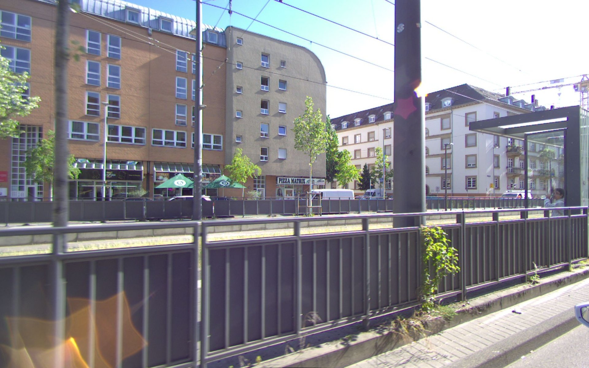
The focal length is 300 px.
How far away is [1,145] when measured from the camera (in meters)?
25.7

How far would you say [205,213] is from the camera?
13.7m

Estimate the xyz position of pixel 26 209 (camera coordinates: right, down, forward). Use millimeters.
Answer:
(-9622, 785, 10763)

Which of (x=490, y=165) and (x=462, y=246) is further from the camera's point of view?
(x=490, y=165)

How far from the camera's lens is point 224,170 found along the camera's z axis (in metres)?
34.8

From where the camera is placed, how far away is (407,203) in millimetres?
3374

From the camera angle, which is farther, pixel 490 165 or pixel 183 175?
pixel 490 165

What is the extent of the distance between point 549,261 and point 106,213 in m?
13.5

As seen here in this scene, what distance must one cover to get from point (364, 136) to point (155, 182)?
43.6m

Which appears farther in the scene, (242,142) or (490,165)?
(490,165)

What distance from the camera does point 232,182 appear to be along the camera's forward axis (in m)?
28.8

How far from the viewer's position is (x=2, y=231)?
26.3 feet

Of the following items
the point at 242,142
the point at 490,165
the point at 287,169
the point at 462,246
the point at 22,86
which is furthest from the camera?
the point at 490,165

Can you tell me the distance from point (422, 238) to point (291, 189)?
36589 mm

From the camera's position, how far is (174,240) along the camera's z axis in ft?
27.7

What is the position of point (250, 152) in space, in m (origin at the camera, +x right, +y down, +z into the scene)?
(-5.41, -3.76, 35.04)

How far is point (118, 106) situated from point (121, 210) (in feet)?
70.0

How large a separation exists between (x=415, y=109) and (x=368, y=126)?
200 ft

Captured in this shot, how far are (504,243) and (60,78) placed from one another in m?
4.85

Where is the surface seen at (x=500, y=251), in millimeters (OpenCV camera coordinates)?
(2599, 791, 3846)

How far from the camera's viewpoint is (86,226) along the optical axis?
358 inches

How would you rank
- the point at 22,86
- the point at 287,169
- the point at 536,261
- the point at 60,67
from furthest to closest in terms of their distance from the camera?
the point at 287,169, the point at 22,86, the point at 536,261, the point at 60,67

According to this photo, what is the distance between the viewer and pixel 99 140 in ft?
92.8
